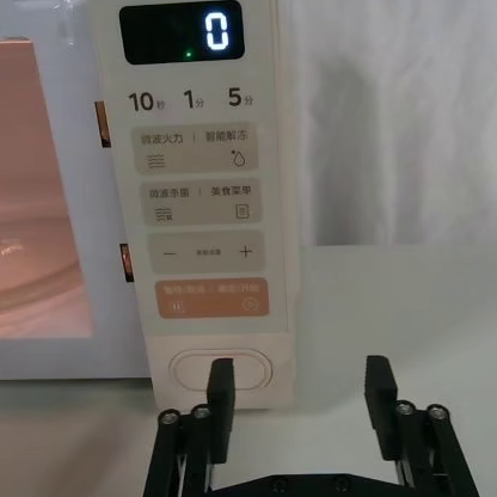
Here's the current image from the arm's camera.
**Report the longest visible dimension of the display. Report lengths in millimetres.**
about 52 mm

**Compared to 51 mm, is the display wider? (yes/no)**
no

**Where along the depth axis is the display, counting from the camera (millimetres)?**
about 199 mm

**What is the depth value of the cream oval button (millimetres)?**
about 261 mm

